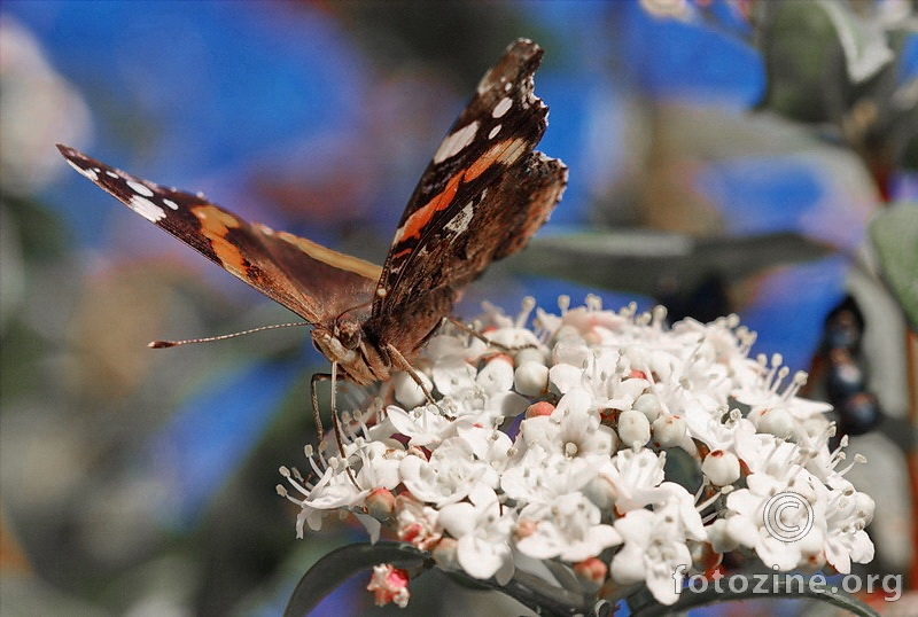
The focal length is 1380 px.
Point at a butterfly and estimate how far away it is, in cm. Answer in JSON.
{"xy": [426, 239], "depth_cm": 15.3}
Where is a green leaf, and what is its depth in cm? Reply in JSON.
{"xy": [347, 569], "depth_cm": 14.7}
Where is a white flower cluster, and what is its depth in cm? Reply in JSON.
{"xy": [596, 453], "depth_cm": 14.1}
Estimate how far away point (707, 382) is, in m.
0.154
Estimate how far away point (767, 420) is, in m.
0.150
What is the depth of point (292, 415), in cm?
19.5
